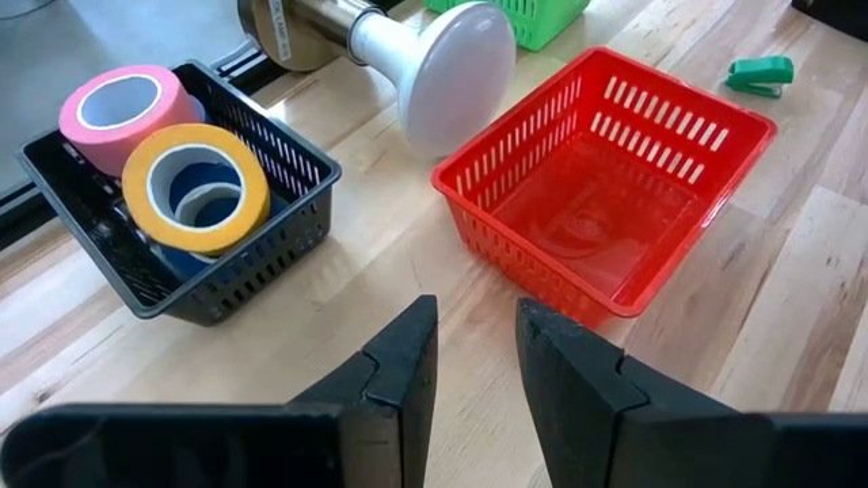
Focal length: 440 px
remaining stroke from the fingertips to the black basket located at x=259, y=258 (centimeters): 11.0
sideways move to the black basket located at x=259, y=258 (centimeters; positive means right): -10.1
forward reach from fingertips to the red basket located at x=610, y=204 (centimeters): 17.3
the red basket located at x=610, y=204 side-to-side offset from the jaws (centimeters; count right as positive): 9.9
